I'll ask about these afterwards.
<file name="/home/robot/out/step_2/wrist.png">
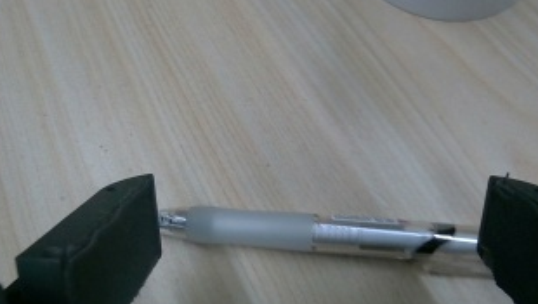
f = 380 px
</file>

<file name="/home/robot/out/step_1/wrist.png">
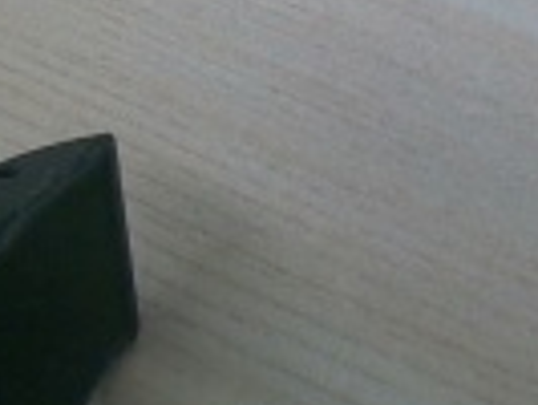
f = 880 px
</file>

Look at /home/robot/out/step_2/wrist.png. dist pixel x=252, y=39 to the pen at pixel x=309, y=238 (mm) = 87
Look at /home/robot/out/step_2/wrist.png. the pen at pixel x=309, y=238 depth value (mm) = 114
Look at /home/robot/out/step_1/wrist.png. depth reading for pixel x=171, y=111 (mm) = 115
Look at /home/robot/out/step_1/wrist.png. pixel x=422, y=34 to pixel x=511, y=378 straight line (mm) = 45
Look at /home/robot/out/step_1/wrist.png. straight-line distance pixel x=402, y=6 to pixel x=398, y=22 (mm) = 3
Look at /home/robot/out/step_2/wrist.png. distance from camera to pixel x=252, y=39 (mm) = 157
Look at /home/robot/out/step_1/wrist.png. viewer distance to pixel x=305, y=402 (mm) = 98
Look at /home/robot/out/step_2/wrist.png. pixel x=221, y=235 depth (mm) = 117
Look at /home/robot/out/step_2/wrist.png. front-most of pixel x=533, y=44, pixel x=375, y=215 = pixel x=375, y=215
